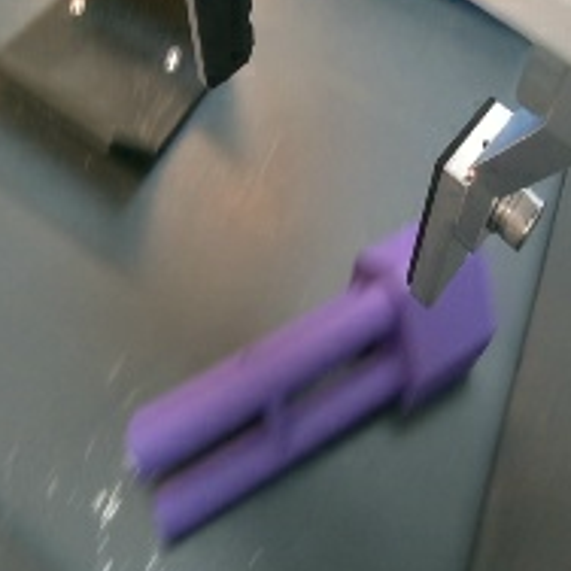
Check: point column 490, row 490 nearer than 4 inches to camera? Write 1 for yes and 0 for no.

0

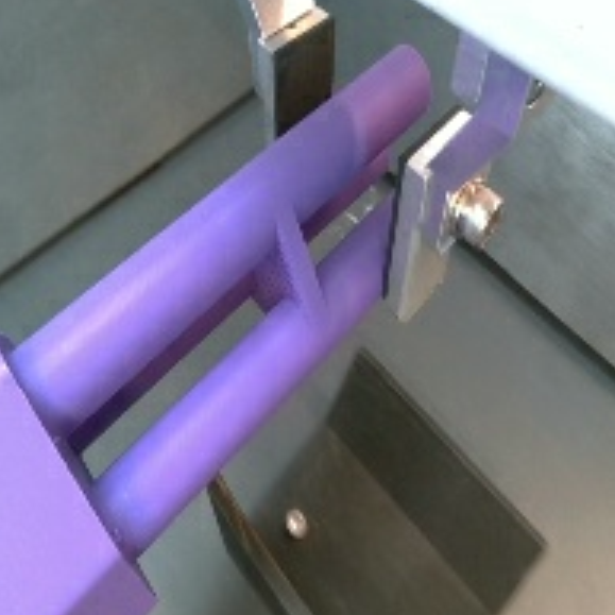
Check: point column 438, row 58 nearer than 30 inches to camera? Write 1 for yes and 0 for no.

1

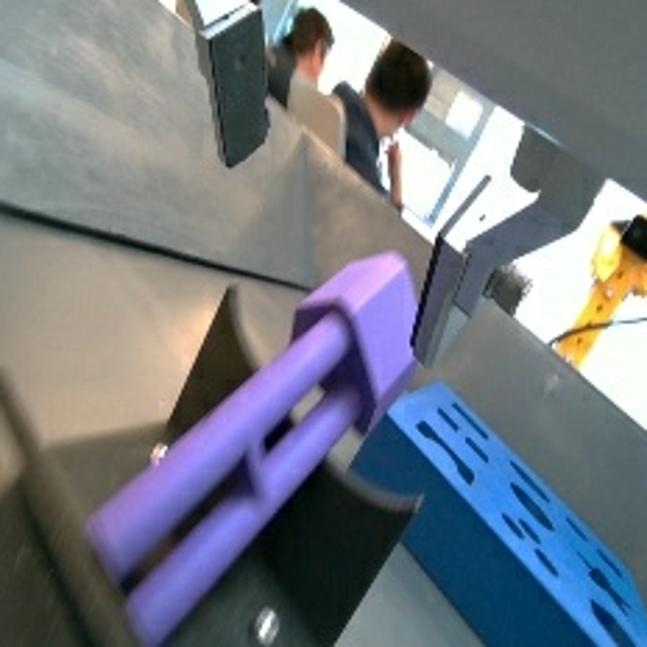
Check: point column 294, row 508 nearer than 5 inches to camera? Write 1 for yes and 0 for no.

0

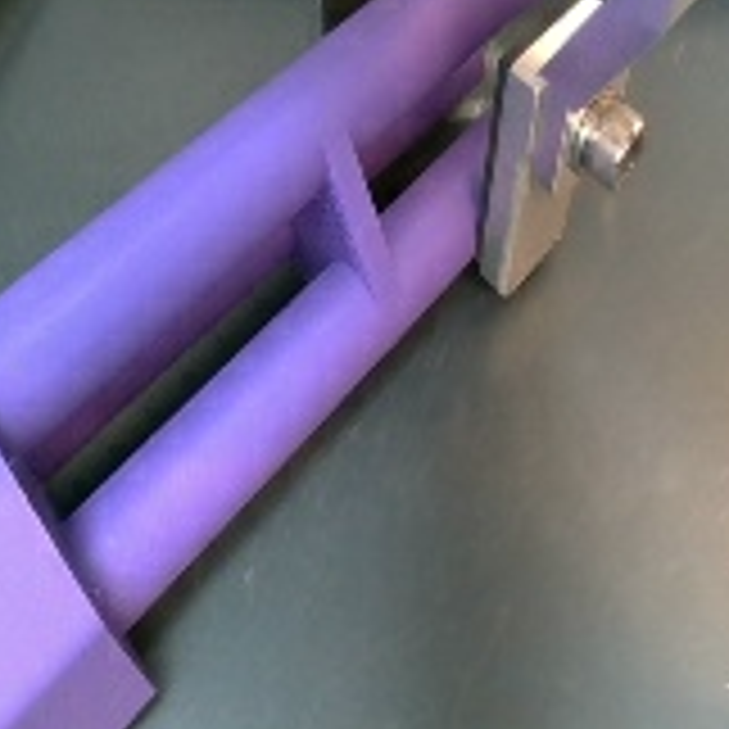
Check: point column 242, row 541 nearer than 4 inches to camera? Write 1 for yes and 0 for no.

0

